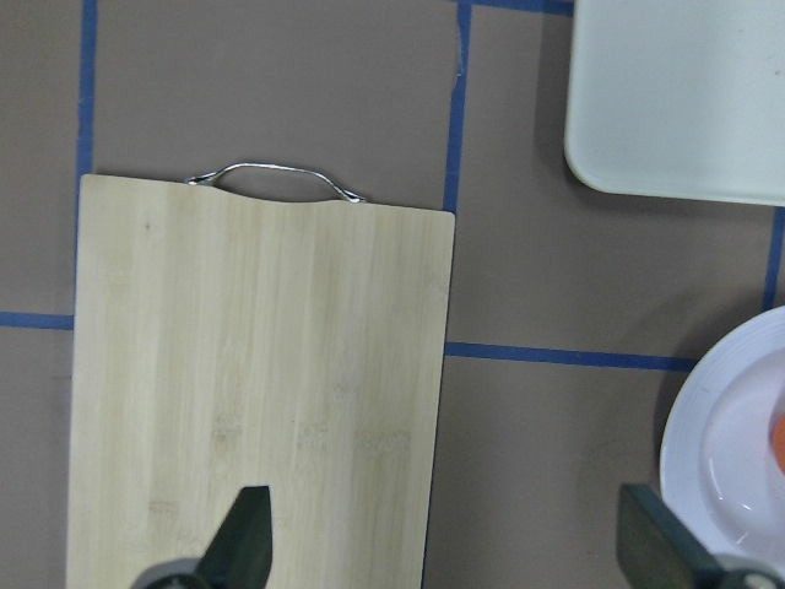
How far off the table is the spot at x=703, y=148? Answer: Around 0 cm
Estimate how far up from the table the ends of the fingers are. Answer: Around 24 cm
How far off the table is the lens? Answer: Around 39 cm
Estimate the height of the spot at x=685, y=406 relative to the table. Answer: Around 3 cm
